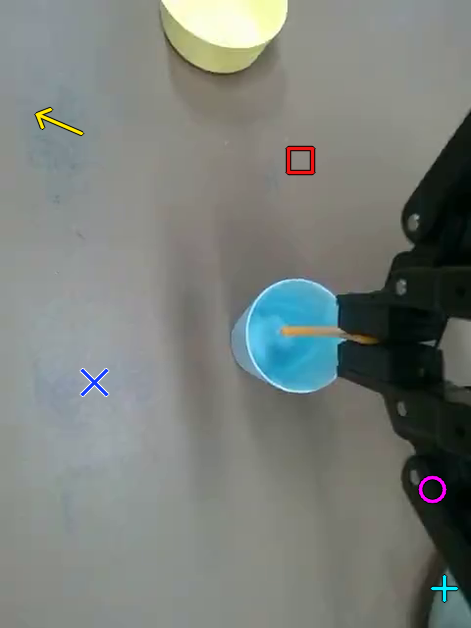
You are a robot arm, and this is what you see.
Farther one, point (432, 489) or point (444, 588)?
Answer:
point (444, 588)
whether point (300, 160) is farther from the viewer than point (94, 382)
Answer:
yes
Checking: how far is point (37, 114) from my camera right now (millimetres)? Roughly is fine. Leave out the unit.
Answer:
309
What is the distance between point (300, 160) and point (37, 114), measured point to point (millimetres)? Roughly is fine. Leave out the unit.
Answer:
233
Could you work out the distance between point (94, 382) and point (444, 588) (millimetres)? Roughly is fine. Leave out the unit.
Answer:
337
